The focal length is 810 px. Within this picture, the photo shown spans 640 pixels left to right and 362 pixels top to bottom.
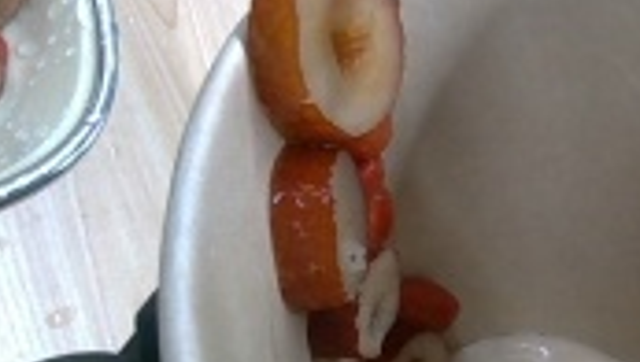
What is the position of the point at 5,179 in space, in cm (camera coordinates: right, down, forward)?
(-5.8, 0.0, 16.7)

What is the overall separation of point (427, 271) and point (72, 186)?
20.5cm

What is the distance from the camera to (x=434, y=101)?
0.356 feet

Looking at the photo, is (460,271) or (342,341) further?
(460,271)

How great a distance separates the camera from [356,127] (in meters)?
0.087

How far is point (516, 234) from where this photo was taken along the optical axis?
0.431 ft

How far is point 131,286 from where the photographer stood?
0.310m

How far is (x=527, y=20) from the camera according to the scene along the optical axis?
0.326 feet

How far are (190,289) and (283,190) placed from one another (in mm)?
22

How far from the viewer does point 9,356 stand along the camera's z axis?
0.924 feet

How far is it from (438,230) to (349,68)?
0.169 ft

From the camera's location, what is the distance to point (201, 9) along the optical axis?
367 millimetres

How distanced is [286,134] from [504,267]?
0.064 metres

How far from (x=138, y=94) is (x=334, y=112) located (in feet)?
0.869

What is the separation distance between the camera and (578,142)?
11.4 cm

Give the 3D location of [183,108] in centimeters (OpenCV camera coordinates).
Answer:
(-5.4, -3.0, 34.6)

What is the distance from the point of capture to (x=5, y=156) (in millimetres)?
179

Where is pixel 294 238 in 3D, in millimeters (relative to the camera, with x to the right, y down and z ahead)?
(-2, 6, 86)
